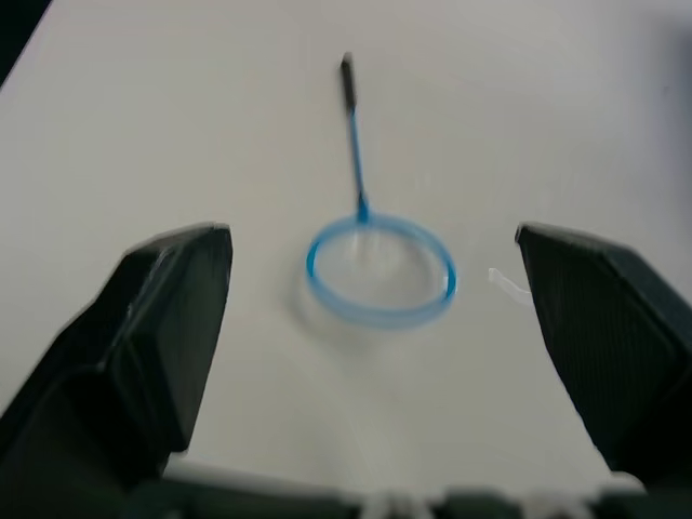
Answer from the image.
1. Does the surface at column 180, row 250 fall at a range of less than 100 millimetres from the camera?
Yes.
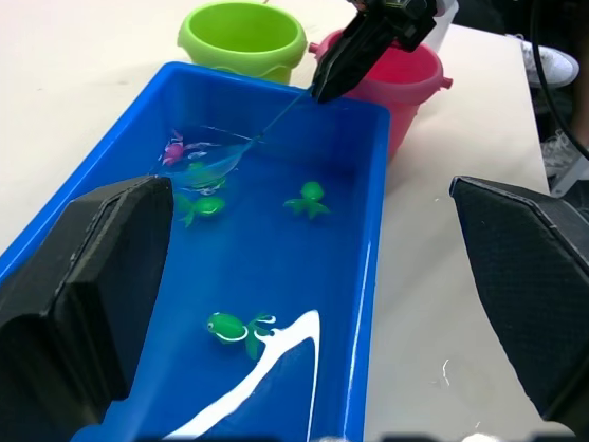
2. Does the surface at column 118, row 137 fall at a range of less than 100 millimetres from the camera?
No.
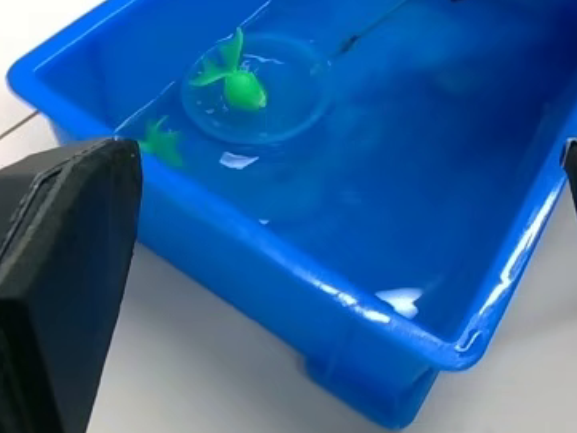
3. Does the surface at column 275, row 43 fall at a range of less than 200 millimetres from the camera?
No.
